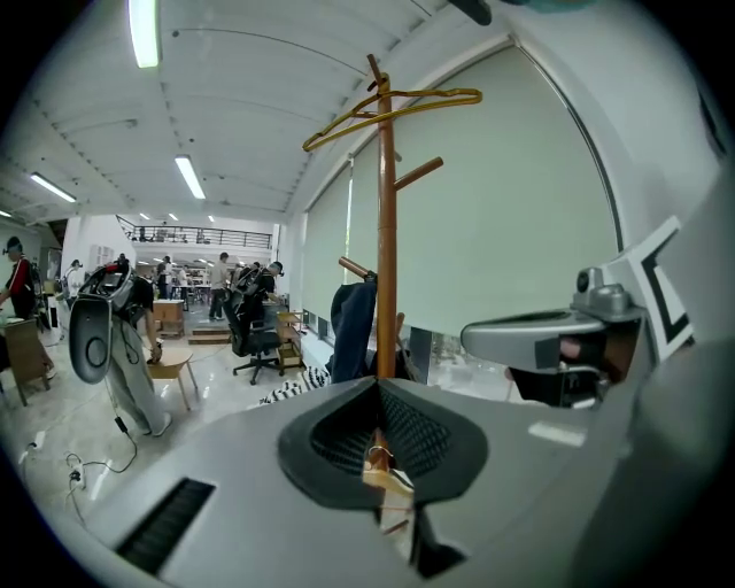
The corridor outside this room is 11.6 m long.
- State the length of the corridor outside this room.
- 11.6 m
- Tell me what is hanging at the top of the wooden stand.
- A yellowish-brown clothes hanger
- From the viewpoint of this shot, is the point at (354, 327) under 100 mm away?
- no
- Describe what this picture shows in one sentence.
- A fisheye view over a grey robotic gripper shows a wooden coat stand beside pale green blinds, with several people and pieces of furniture in a large bright room.
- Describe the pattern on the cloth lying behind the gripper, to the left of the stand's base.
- It has black and white stripes.
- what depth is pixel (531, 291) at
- 499 mm
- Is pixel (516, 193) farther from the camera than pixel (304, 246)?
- no
